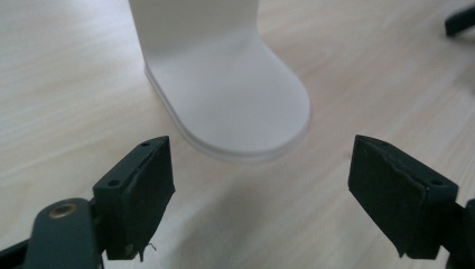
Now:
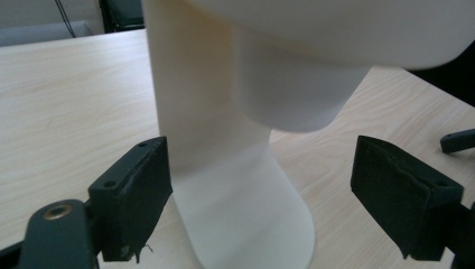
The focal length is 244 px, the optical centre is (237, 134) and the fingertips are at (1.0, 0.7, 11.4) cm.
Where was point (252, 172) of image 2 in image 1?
[241, 56]
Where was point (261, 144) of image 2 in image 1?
[250, 23]
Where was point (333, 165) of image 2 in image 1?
[329, 51]
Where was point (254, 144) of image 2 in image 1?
[243, 23]
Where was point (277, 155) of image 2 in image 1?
[267, 41]
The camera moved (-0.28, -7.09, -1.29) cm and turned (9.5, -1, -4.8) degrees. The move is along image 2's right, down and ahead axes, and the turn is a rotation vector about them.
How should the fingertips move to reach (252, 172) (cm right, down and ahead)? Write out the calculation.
Same point in image 1: (241, 56)
Lens distortion: small
Corrected for the turn = (241, 56) rotated by (-9.5, 1, 4.8) degrees = (250, 99)
Disparity in y = 99 − 172 = -73 px
Pixels from centre = 99 − 134 = -35 px
Depth = (focal length × move down − pixels from centre × move ahead) / disparity = (244 × (-7.09) − (-35) × (-1.29)) / (-73) = (-1729.96 − 45.15) / (-73) = -1775.11 / (-73) = 24.3 cm
Right of the camera = (x − centre x) × depth / focal length = (252 − 237) × 24.3 / 244 = 1.5 cm
Down from the camera = (y − centre y) × depth / focal length = (172 − 134) × 24.3 / 244 = 3.8 cm
Offset = (right, down, depth) − fingertips = (1.5, 3.8, 24.3) − (1.0, 0.7, 11.4) = (0.5, 3.1, 12.9) cm
Between the fingers? no
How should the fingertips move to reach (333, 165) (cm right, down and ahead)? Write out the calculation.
Same point in image 1: (329, 51)
Lens distortion: small
Corrected for the turn = (329, 51) rotated by (-9.5, 1, 4.8) degrees = (335, 101)
Disparity in y = 101 − 165 = -64 px
Pixels from centre = 101 − 134 = -33 px
Depth = (focal length × move down − pixels from centre × move ahead) / disparity = (244 × (-7.09) − (-33) × (-1.29)) / (-64) = (-1729.96 − 42.57) / (-64) = -1772.53 / (-64) = 27.7 cm
Right of the camera = (x − centre x) × depth / focal length = (333 − 237) × 27.7 / 244 = 10.9 cm
Down from the camera = (y − centre y) × depth / focal length = (165 − 134) × 27.7 / 244 = 3.5 cm
Offset = (right, down, depth) − fingertips = (10.9, 3.5, 27.7) − (1.0, 0.7, 11.4) = (9.9, 2.8, 16.3) cm
Between the fingers? no
